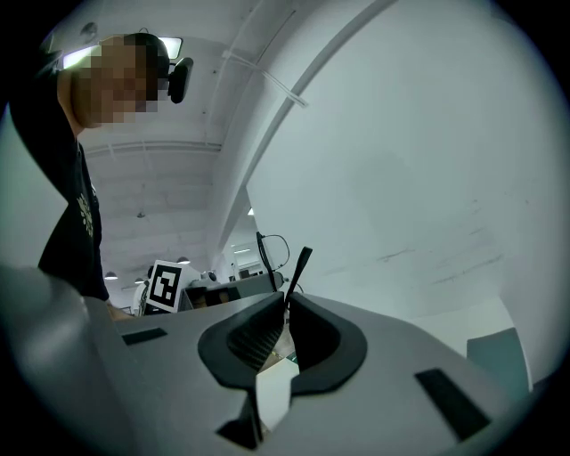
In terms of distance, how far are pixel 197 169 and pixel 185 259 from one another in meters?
3.718

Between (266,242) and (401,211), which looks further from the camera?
(266,242)

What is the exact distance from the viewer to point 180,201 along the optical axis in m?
3.233

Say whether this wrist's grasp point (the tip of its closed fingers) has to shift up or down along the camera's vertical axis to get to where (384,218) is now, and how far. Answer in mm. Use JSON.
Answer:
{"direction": "up", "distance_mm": 80}

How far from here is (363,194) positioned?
52.1 cm

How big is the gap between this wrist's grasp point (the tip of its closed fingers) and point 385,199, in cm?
54.8

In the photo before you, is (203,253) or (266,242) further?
(203,253)

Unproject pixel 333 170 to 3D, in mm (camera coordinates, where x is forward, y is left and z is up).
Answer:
(619, -235, 274)

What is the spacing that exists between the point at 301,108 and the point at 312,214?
0.703 m

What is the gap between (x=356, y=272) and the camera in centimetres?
58.2

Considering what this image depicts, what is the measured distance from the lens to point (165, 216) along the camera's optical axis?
344.2 centimetres

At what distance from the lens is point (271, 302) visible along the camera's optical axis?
0.094 metres

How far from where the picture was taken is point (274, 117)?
832 mm

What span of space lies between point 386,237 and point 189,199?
170.86 inches

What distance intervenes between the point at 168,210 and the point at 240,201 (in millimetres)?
3314

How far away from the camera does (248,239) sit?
510.6cm

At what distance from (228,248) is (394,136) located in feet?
16.459

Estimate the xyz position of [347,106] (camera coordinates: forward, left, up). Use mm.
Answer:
(484, -296, 574)

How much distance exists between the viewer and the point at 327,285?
735mm

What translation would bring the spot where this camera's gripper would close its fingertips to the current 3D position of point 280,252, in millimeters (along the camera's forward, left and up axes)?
(971, 36, -167)

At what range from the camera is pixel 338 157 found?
1.915ft

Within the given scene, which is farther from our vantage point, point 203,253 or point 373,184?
point 203,253

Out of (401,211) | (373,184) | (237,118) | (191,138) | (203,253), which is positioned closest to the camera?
(401,211)

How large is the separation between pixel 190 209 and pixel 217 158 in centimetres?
233.7

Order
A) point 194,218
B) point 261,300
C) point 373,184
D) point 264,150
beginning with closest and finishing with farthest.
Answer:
point 261,300, point 373,184, point 264,150, point 194,218

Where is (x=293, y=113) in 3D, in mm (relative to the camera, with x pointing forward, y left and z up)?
(763, -49, 770)

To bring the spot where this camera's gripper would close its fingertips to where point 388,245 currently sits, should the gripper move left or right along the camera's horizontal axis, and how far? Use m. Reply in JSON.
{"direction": "right", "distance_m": 0.417}
